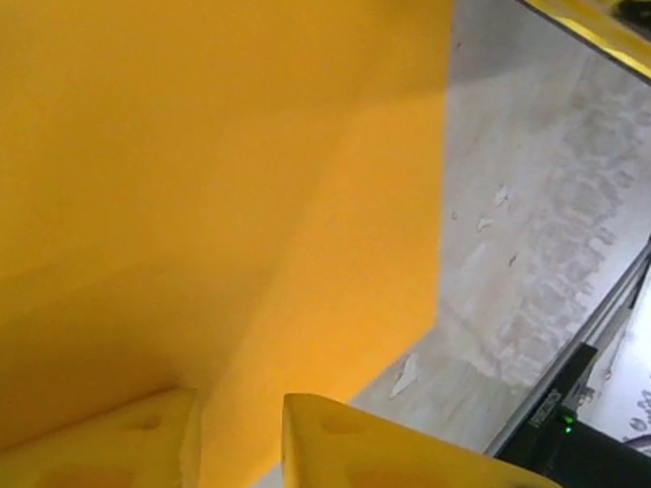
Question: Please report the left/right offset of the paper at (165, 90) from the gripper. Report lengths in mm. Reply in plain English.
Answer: Best guess: 9 mm to the left.

